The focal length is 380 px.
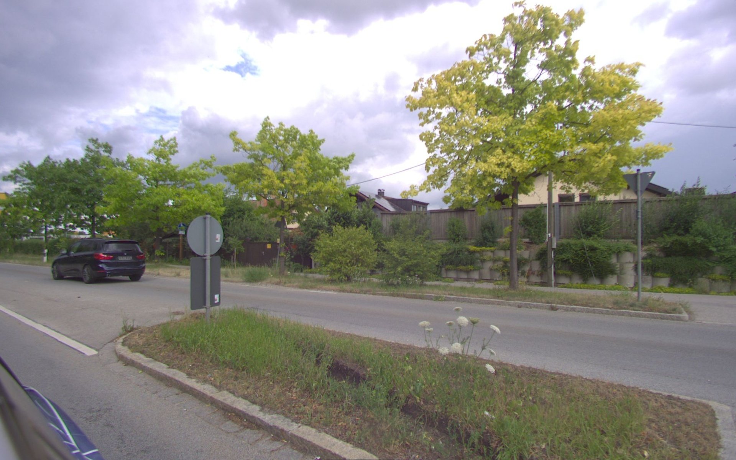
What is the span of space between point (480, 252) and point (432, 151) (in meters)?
7.70

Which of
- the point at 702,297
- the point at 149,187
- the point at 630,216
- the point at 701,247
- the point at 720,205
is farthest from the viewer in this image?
the point at 149,187

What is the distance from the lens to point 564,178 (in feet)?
32.3

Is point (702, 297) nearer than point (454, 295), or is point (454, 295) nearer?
point (454, 295)

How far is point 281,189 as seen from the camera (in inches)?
521

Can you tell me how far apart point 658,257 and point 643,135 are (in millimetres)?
6969

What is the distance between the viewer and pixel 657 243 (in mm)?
13756

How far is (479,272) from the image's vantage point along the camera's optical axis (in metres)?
15.9

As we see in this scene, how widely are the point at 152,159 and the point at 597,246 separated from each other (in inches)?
837

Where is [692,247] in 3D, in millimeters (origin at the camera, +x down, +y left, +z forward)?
(565, -10418, 12047)

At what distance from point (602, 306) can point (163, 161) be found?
2094cm

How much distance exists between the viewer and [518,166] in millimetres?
8823

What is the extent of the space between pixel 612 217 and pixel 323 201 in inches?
461

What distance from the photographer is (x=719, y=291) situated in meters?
11.6

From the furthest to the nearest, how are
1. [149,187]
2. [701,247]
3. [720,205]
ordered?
[149,187]
[720,205]
[701,247]

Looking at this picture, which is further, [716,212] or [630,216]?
[630,216]

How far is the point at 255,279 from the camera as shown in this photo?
43.5ft

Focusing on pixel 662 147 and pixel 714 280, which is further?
pixel 714 280

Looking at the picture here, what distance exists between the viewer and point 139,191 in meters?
19.0

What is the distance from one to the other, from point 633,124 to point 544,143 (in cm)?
164

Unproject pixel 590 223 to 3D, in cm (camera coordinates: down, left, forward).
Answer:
(-20, -895, 1499)

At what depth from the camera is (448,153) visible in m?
9.30

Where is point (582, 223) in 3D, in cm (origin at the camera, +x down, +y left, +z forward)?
(-20, -901, 1567)
